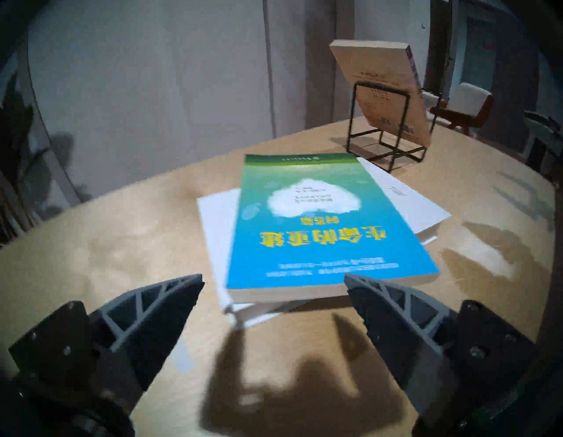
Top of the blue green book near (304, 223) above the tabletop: 60 mm
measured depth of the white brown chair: 1683 mm
